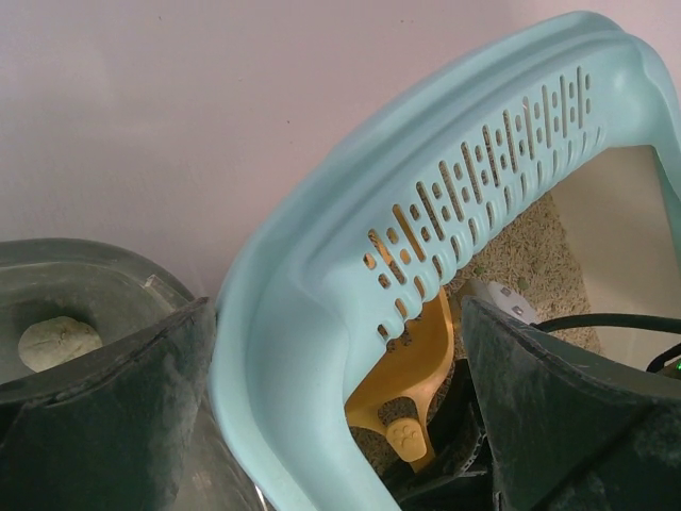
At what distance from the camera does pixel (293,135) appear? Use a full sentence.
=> From where the picture was taken, pixel (293,135) is about 256 millimetres away.
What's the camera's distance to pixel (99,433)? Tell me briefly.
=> Pixel (99,433) is at a depth of 77 millimetres.
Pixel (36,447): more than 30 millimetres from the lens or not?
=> yep
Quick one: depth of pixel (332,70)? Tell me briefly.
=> By my estimate, pixel (332,70) is 263 millimetres from the camera.
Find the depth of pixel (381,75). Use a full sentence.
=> From the viewpoint of this photo, pixel (381,75) is 280 millimetres away.
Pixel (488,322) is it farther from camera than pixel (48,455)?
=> yep
